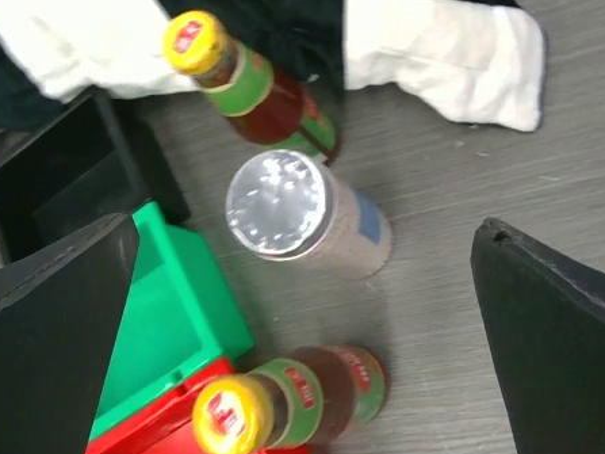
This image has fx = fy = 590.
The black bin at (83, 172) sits 53.9 cm from the camera.
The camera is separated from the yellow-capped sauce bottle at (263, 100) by 34.9 cm.
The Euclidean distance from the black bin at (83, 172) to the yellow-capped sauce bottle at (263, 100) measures 26.7 cm.
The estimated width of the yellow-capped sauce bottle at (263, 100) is 4.2 cm.
